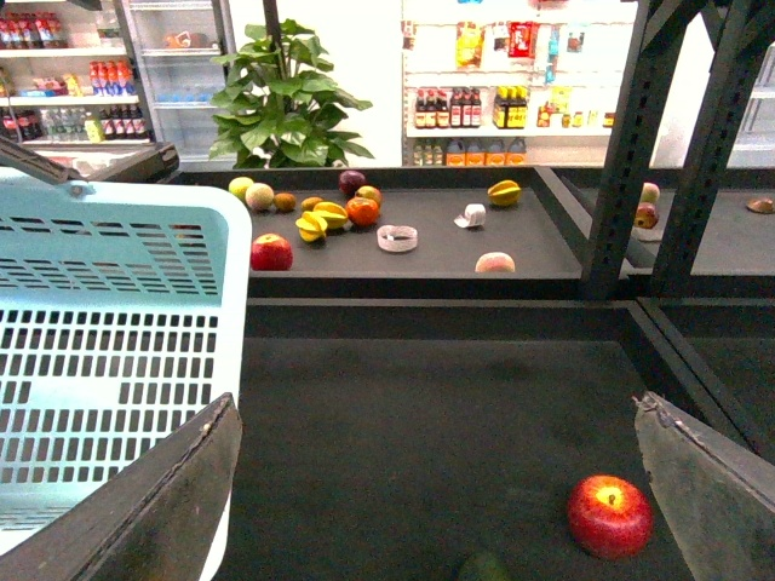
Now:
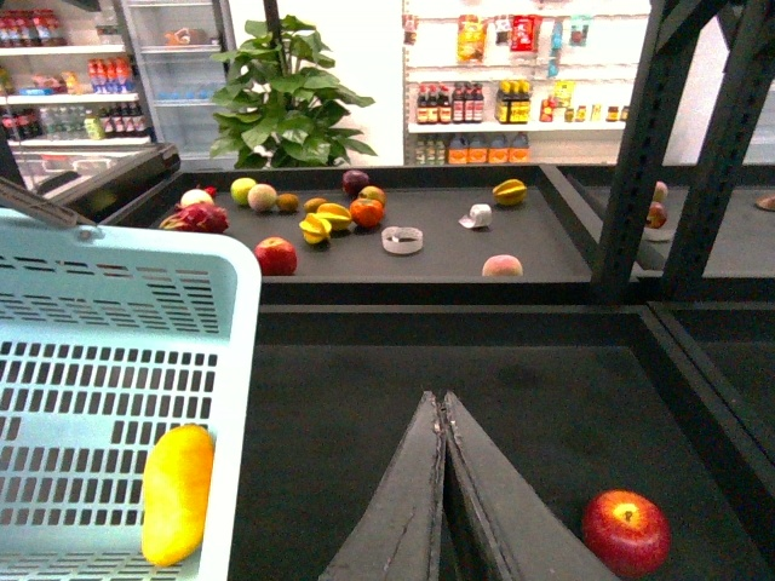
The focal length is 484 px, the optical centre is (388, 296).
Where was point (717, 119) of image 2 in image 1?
[702, 118]
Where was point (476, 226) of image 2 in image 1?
[471, 226]
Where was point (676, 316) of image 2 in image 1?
[664, 312]
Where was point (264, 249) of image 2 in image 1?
[260, 245]
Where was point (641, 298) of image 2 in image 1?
[630, 294]
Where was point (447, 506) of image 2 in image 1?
on the gripper
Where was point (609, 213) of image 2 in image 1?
[598, 210]
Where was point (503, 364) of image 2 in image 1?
[494, 358]
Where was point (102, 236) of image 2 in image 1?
moved
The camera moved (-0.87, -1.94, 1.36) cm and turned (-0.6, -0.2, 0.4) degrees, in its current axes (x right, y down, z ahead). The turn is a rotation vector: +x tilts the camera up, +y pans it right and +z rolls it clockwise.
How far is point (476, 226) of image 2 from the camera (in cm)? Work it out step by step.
Same point in image 1: (471, 226)
Lens distortion: small
With the camera's turn undone = (471, 226) rotated by (0.6, 0.2, -0.4) degrees = (472, 220)
Disparity in y = 220 - 226 = -6 px, too small to triangulate
Estimated depth: about 123.5 cm
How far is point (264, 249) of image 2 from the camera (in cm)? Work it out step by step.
Same point in image 1: (260, 245)
Lens distortion: small
With the camera's turn undone = (260, 245) rotated by (0.6, 0.2, -0.4) degrees = (261, 241)
Disparity in y = 241 - 249 = -8 px, too small to triangulate
Estimated depth: about 102.3 cm
